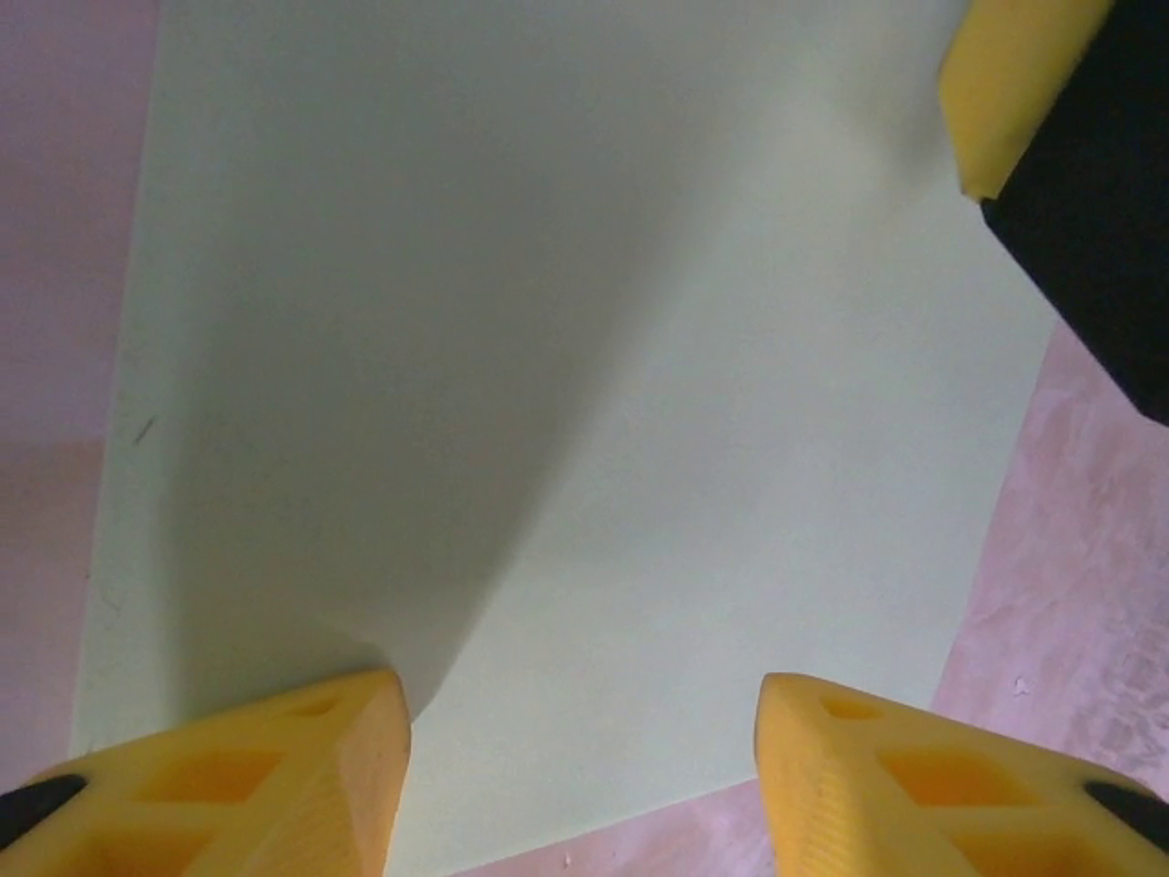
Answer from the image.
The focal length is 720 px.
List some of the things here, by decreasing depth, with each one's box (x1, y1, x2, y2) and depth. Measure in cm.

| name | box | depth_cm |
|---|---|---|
| white board | [75, 0, 1050, 877] | 9.8 |
| yellow and black block | [939, 0, 1169, 424] | 8.6 |

